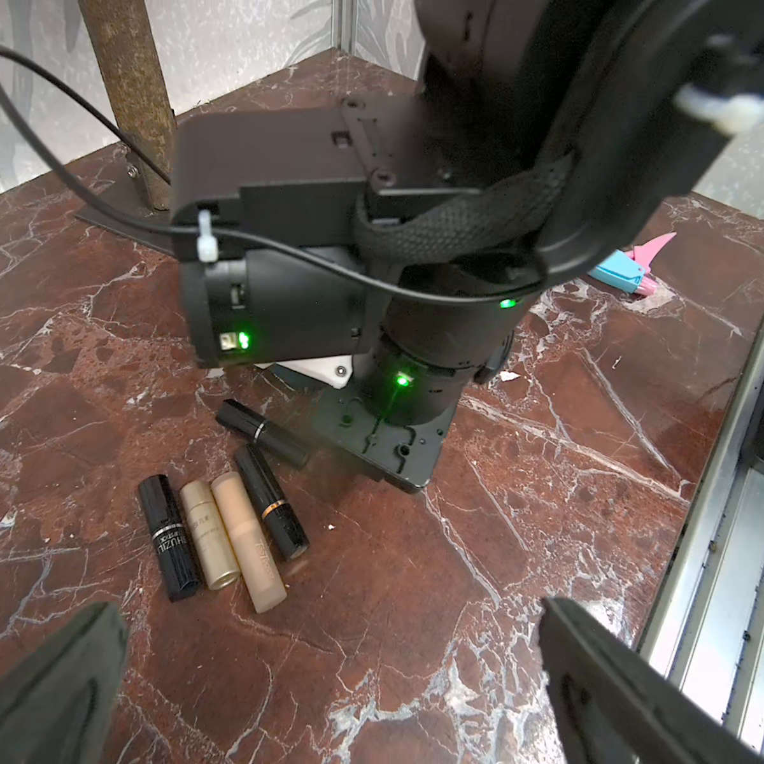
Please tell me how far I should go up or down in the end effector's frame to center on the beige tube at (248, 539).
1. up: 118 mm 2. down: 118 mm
2
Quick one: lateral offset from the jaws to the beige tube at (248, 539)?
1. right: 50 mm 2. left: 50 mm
2
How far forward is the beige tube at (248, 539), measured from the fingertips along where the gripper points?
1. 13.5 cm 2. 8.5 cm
1
